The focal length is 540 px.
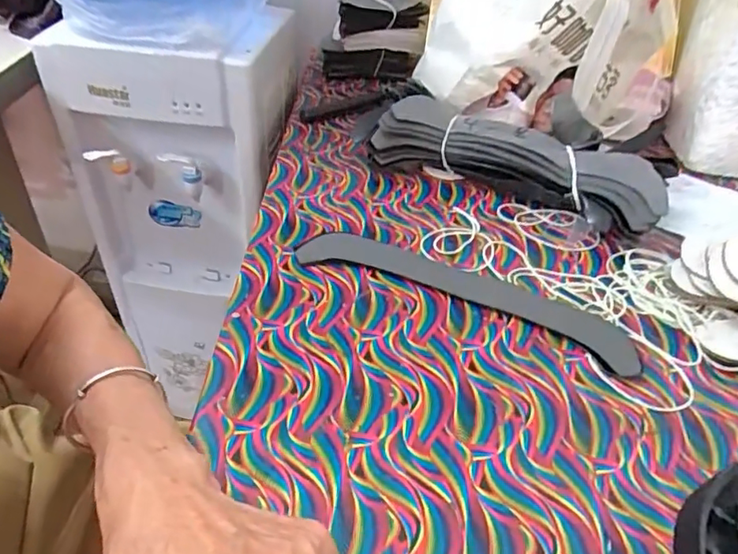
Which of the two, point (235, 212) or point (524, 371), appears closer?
point (524, 371)

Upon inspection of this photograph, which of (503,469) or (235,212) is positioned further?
(235,212)

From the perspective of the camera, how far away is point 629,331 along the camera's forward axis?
47.8cm

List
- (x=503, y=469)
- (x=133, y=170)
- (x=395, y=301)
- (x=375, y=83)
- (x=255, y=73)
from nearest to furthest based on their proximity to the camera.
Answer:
(x=503, y=469), (x=395, y=301), (x=255, y=73), (x=133, y=170), (x=375, y=83)

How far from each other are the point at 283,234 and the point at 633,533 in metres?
0.383

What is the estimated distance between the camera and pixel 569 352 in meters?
0.452

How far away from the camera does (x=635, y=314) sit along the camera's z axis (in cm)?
49.6

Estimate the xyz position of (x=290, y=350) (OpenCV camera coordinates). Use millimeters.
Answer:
(-64, 59, 428)

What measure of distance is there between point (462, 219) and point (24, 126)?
979 millimetres

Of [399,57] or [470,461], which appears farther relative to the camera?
[399,57]

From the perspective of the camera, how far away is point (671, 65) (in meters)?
0.809

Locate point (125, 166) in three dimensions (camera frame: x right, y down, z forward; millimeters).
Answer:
(-335, -150, 738)

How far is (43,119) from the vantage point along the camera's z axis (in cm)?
108.3

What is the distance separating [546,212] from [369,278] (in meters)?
0.234

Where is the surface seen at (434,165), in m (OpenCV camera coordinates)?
(0.074, -0.127, 0.650)

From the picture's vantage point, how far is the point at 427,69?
2.441 feet

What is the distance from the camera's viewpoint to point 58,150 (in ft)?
3.700

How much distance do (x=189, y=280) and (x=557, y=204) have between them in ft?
1.958

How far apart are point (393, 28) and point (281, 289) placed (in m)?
0.569

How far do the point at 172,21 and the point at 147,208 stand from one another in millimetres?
286

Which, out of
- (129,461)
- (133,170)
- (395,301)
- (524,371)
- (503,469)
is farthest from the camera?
(133,170)

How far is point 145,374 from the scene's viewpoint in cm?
31.4

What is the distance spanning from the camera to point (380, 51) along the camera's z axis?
34.98 inches
